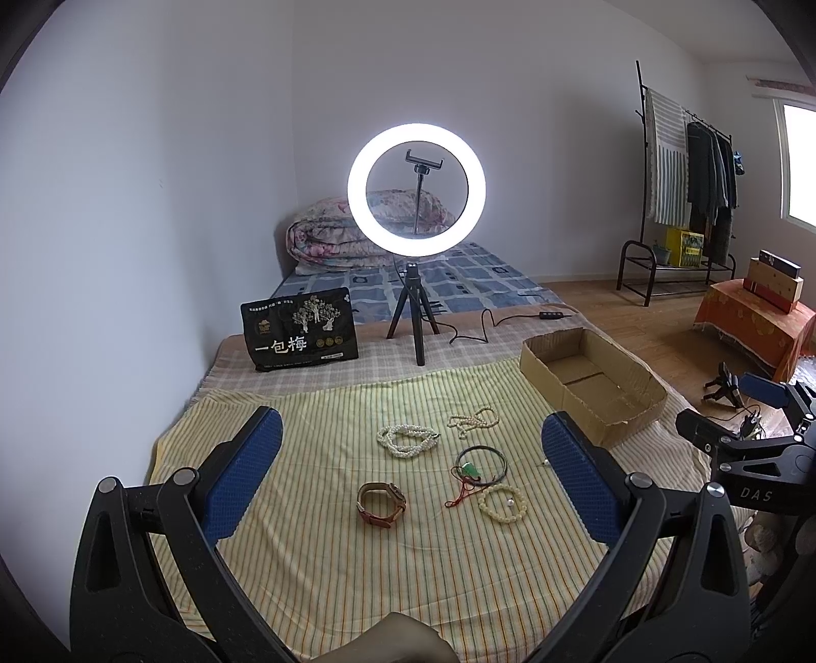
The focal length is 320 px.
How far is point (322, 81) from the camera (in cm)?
136.8
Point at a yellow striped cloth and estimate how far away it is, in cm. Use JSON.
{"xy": [321, 574], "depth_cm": 24.8}
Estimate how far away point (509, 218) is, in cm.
184.7
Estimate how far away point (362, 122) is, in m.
1.511
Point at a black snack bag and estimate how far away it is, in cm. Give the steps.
Location: (310, 328)
Edges: (293, 295), (304, 366)
Size in the image = √((304 - 293)² + (366 - 295)²) = 72 px
True size ≈ 14.8 cm
Distance = focal length × true size / size in the image = 320 × 14.8 / 72 = 65.8 cm
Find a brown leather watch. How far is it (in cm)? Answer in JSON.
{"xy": [378, 521], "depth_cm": 30.7}
